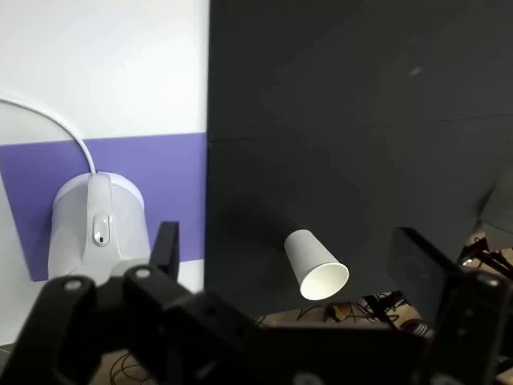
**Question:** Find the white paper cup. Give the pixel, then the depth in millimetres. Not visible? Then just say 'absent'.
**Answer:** [311, 256], 673 mm

